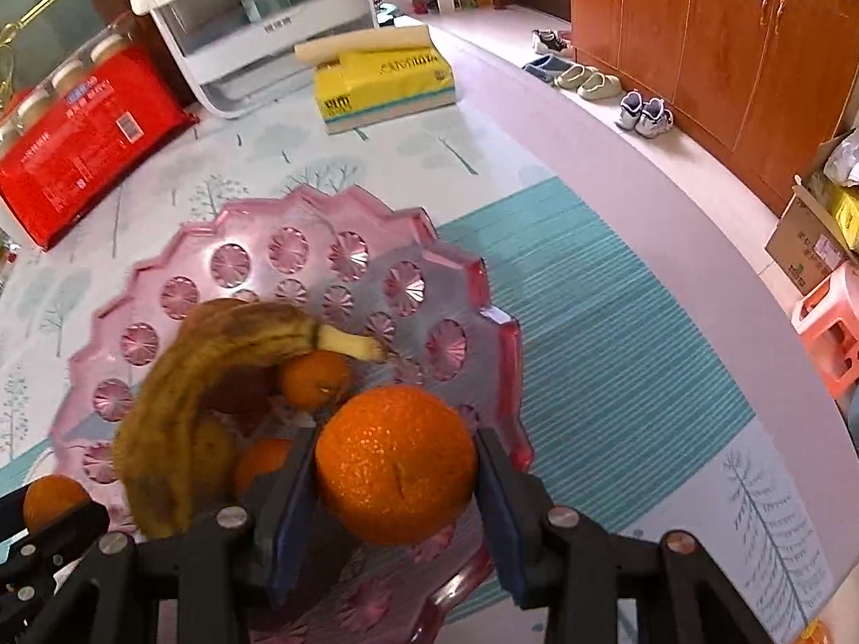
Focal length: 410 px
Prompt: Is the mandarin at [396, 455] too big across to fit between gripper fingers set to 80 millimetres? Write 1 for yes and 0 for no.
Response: 0

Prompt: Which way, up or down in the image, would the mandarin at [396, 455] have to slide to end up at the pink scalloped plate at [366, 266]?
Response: up

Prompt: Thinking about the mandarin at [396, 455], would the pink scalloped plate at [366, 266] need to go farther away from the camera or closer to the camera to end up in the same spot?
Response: closer

